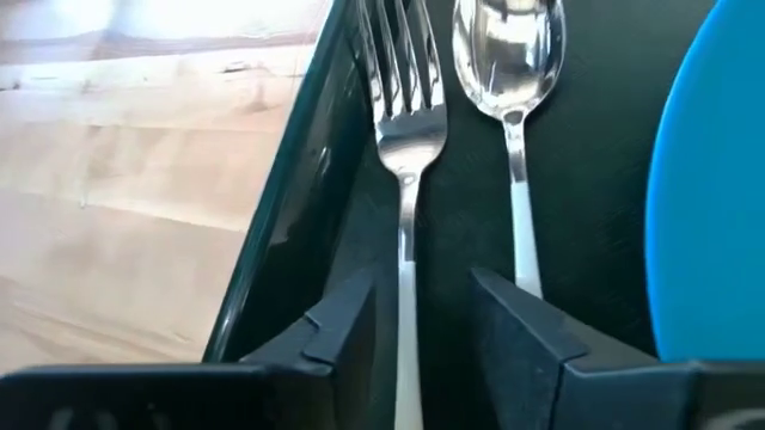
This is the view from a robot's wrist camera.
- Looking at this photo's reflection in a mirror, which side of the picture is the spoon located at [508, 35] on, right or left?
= left
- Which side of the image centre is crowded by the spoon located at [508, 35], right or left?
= right
